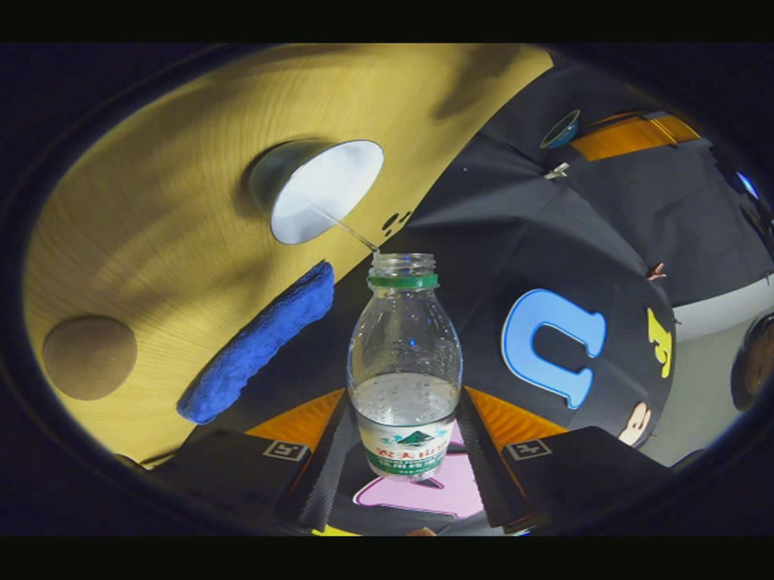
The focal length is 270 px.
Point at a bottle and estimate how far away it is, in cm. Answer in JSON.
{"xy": [405, 349], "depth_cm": 11.8}
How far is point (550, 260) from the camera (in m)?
0.683
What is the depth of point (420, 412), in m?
0.118
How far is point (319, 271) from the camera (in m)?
0.322
